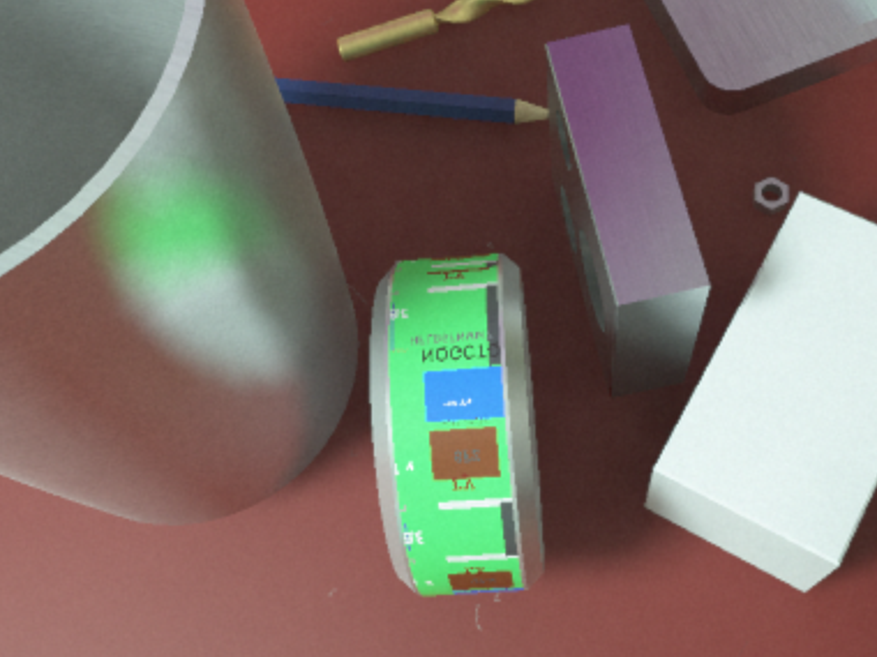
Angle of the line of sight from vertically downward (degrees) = 22
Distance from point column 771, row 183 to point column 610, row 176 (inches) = 3.6
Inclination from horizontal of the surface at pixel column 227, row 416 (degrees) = 87
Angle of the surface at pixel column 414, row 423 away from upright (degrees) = 75
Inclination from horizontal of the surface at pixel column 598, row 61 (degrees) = 0
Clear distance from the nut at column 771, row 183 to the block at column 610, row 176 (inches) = 1.4
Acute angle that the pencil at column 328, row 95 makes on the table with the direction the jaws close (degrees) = 11
